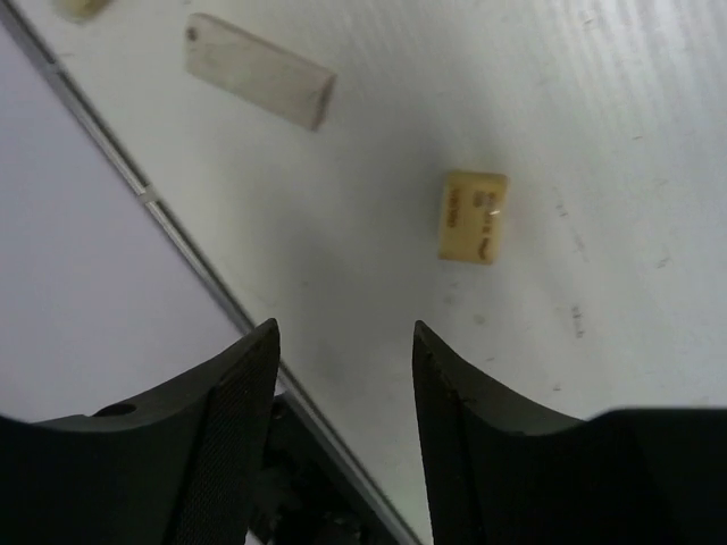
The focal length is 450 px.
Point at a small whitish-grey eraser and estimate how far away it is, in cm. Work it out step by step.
Pixel: (228, 57)
Edge pixels: (185, 37), (327, 103)
Size in the image = √((327 − 185)² + (103 − 37)²) = 157 px
Real size ≈ 5.7 cm
Distance from the camera = focal length × real size / size in the image = 450 × 5.7 / 157 = 16.3 cm
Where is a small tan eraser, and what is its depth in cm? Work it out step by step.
Pixel: (470, 227)
Edge pixels: (466, 262), (478, 173)
Size in the image = √((478 − 466)² + (262 − 173)²) = 90 px
Real size ≈ 3.4 cm
Distance from the camera = focal length × real size / size in the image = 450 × 3.4 / 90 = 17.0 cm
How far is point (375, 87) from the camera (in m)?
0.162
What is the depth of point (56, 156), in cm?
21.1
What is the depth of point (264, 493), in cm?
29.3
